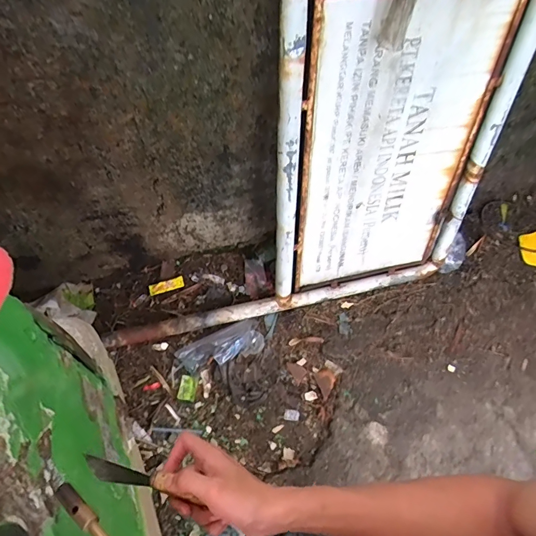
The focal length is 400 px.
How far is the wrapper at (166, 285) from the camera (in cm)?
150.2
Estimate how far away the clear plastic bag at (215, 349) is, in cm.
140.4
